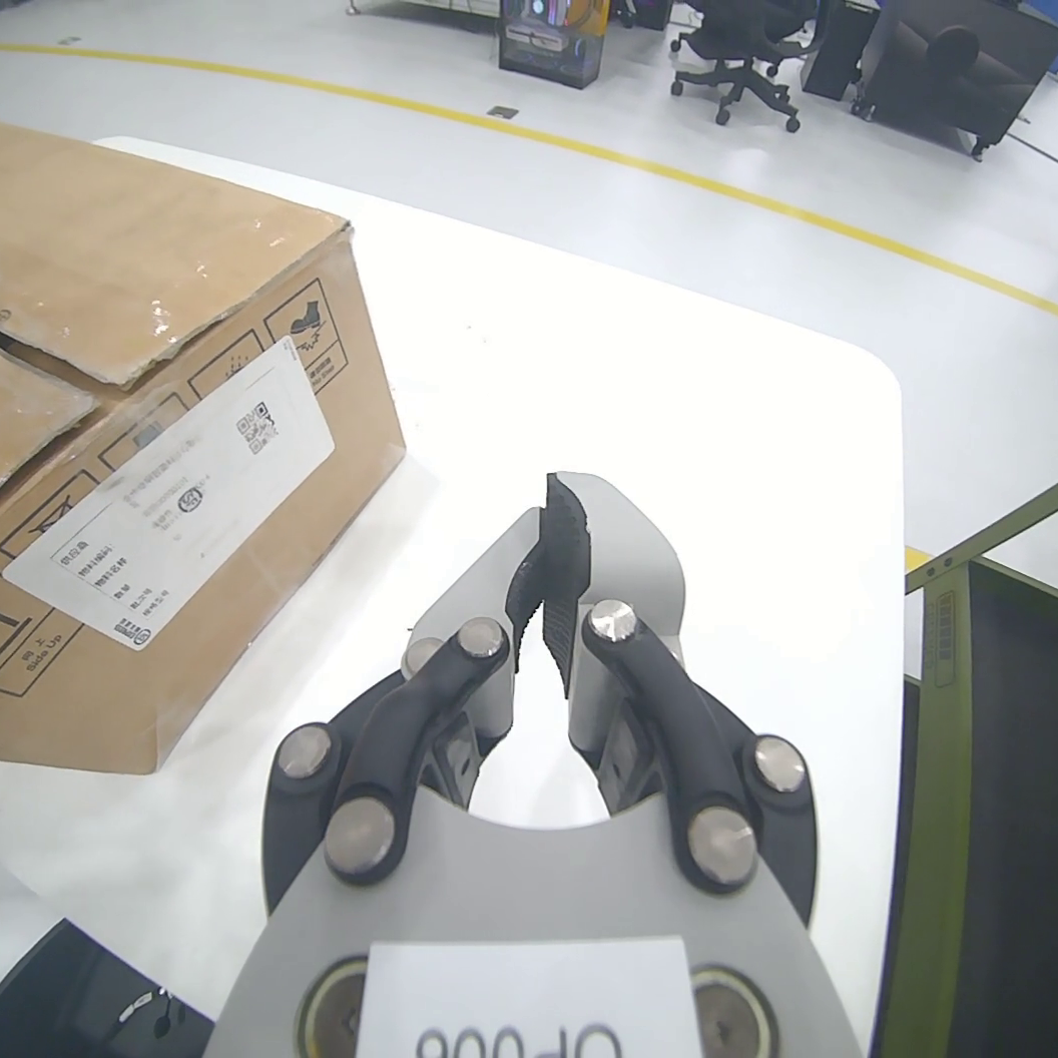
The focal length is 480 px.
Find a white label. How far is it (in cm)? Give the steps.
Location: (171, 491)
Edge pixels: (68, 614), (311, 390)
Apparent size = √((311 − 68)² + (614 − 390)²) = 330 px
Physical size ≈ 12.7 cm
Depth = focal length × physical size / apparent size = 480 × 12.7 / 330 = 18.5 cm
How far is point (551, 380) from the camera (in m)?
0.390
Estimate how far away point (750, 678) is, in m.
0.282
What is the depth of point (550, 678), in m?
0.273
